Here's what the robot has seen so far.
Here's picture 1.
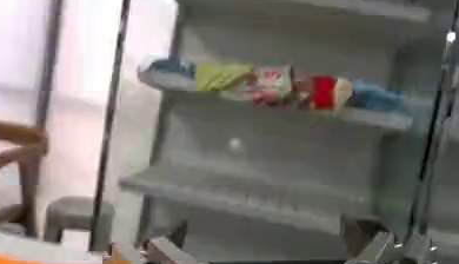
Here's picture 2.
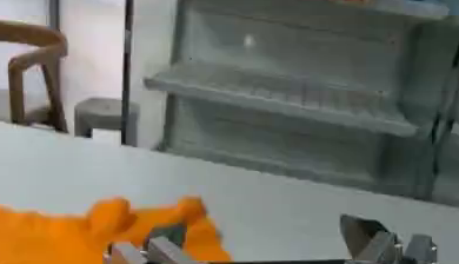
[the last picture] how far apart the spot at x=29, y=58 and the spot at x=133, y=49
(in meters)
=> A straight line from the spot at x=29, y=58 to the spot at x=133, y=49 would be 0.50 metres long.
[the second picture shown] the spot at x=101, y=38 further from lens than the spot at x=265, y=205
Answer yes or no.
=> yes
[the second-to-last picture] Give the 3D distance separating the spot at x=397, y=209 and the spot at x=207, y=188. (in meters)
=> A string stretched from the spot at x=397, y=209 to the spot at x=207, y=188 would measure 0.65 metres.
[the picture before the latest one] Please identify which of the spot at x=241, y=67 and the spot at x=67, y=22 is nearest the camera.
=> The spot at x=241, y=67 and the spot at x=67, y=22 differ in depth, and the closer of them is the spot at x=241, y=67.
